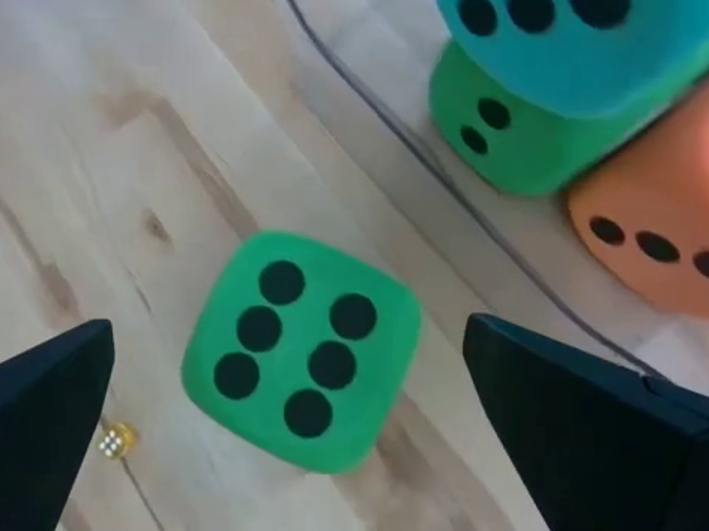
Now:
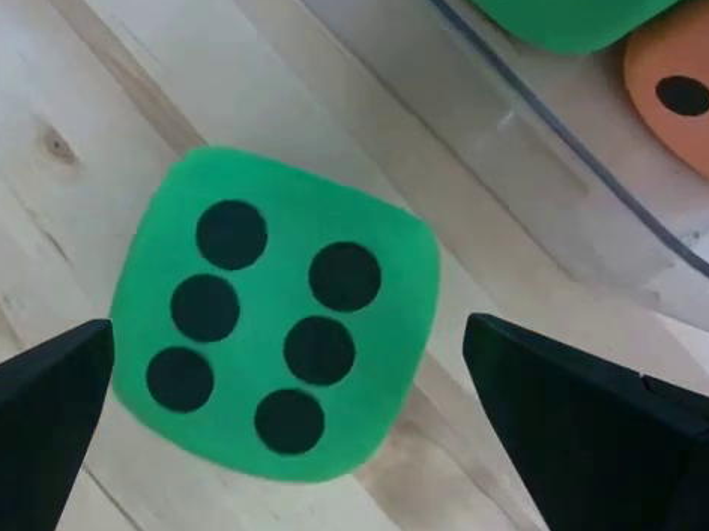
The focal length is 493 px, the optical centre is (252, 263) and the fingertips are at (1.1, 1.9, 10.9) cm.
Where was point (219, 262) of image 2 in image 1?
[271, 299]
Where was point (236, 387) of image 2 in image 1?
[274, 384]
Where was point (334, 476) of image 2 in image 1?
[335, 468]
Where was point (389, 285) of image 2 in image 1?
[383, 326]
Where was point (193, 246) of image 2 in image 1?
[255, 286]
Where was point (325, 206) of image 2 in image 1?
[344, 270]
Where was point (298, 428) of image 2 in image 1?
[313, 418]
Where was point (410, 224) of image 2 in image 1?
[401, 289]
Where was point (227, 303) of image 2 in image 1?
[274, 326]
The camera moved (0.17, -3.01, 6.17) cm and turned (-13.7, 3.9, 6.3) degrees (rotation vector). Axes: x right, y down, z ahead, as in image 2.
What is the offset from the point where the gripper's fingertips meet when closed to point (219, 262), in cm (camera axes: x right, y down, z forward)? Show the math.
Match in image 1: (271, 299)
Lens distortion: small
With the camera's turn undone = (271, 299) rotated by (13.7, -3.9, -6.3) degrees = (235, 180)
Shift in y = 180 - 262 = -82 px
Pixels from centre = 180 - 263 = -83 px
Depth = (focal length × move down - pixels from centre × move ahead) / shift = (493 × (-3.01) - (-83) × 6.17) / (-82) = (-1483.93 - (-512.11)) / (-82) = -971.82 / (-82) = 11.9 cm
Right of the camera = (x - centre x) × depth / focal length = (219 - 252) × 11.9 / 493 = -0.8 cm
Down from the camera = (y - centre y) × depth / focal length = (262 - 263) × 11.9 / 493 = 0.0 cm
Offset = (right, down, depth) - fingertips = (-0.8, 0.0, 11.9) - (1.1, 1.9, 10.9) = (-1.9, -1.9, 1.0) cm
Would closing now pinch that exact spot? maybe
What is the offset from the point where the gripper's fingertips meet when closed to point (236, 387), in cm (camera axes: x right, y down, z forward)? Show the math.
Match in image 1: (274, 384)
Lens distortion: small
With the camera's turn undone = (274, 384) rotated by (13.7, -3.9, -6.3) degrees = (247, 263)
Shift in y = 263 - 387 = -124 px
Pixels from centre = 263 - 263 = 0 px
Depth = (focal length × move down - pixels from centre × move ahead) / shift = (493 × (-3.01) - 0 × 6.17) / (-124) = (-1483.93 - 0) / (-124) = -1483.93 / (-124) = 12.0 cm
Right of the camera = (x - centre x) × depth / focal length = (236 - 252) × 12.0 / 493 = -0.4 cm
Down from the camera = (y - centre y) × depth / focal length = (387 - 263) × 12.0 / 493 = 3.0 cm
Offset = (right, down, depth) - fingertips = (-0.4, 3.0, 12.0) - (1.1, 1.9, 10.9) = (-1.5, 1.1, 1.1) cm
Would closing now pinch that exact spot? maybe
